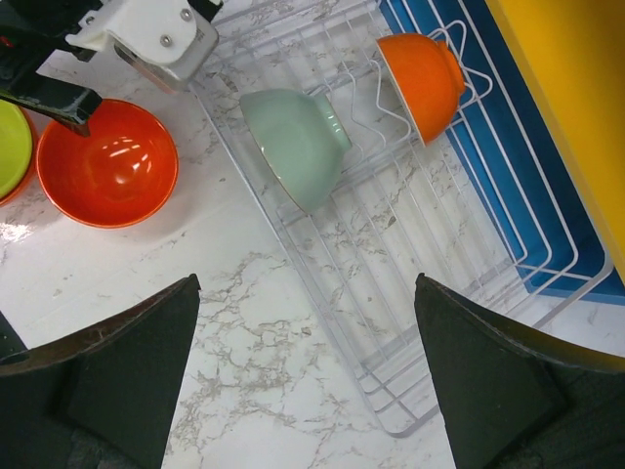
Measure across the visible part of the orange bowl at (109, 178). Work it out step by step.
Real size ≈ 11.0 cm
Edge pixels: (45, 192), (172, 140)
Apparent size = √((172 - 45)² + (192 - 140)²) = 137 px
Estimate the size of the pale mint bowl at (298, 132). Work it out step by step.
Real size ≈ 9.5 cm
Edge pixels: (275, 90), (331, 191)
Apparent size = √((331 - 275)² + (191 - 90)²) = 115 px
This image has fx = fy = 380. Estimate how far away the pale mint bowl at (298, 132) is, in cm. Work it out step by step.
Depth = focal length × real size / apparent size = 380 × 9.5 / 115 = 31.4 cm
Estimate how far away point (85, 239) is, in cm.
36.7
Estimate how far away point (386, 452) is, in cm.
44.1
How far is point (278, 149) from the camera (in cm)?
29.1
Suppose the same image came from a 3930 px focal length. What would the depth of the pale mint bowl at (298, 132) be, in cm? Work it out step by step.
Depth = focal length × real size / apparent size = 3930 × 9.5 / 115 = 324.7 cm
